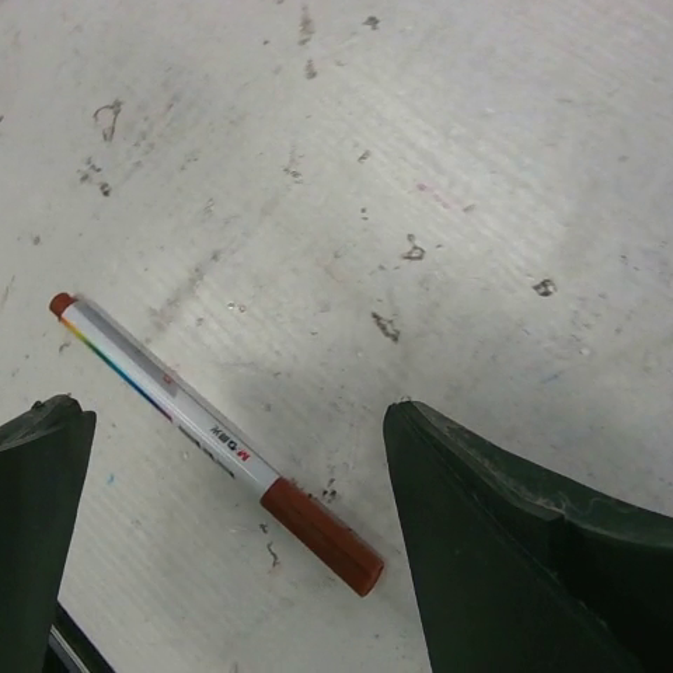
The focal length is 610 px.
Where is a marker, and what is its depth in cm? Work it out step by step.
Location: (307, 519)
Opposite edges: (59, 293), (377, 582)
Size in the image = √((377 - 59)² + (582 - 293)²) = 430 px
Actual size ≈ 14.3 cm
Depth = focal length · actual size / size in the image = 610 · 14.3 / 430 = 20.3 cm
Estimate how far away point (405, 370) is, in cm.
18.1
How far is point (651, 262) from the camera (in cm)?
15.8
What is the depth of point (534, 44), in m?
0.168
